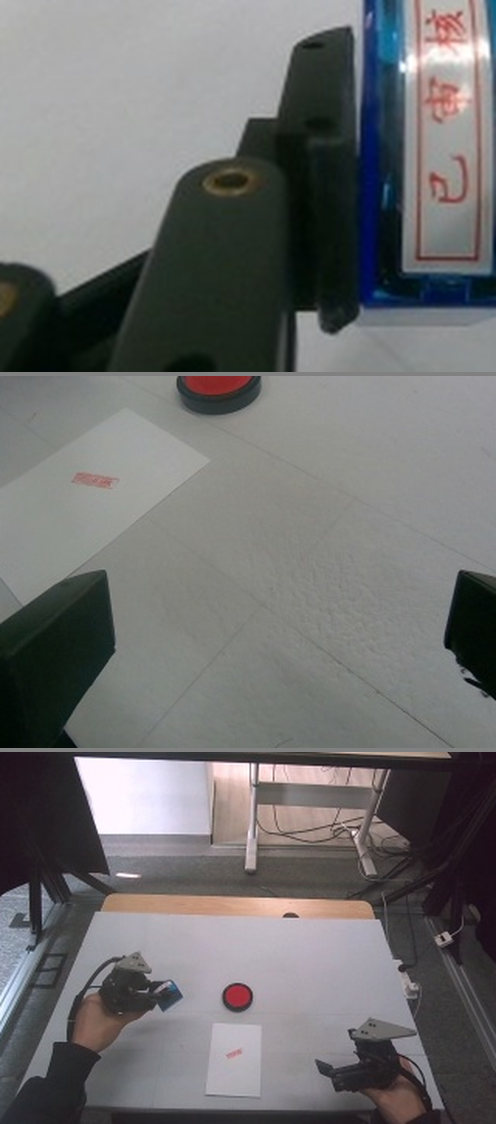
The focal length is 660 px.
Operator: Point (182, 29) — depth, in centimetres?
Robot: The camera is 22.3 cm from point (182, 29).
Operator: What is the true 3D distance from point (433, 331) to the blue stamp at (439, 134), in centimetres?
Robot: That's roughly 10.3 cm.
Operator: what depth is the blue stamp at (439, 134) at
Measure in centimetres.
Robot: I'd estimate 9.3 cm.
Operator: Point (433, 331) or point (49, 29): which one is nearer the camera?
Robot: Going with point (433, 331).
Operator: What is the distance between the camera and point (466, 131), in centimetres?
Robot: It's roughly 9.2 cm from the lens.
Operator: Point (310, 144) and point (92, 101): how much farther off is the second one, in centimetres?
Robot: 13.0 cm.
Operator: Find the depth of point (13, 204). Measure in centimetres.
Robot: Its depth is about 20.6 cm.
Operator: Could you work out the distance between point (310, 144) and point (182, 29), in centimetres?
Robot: My estimate is 14.8 cm.
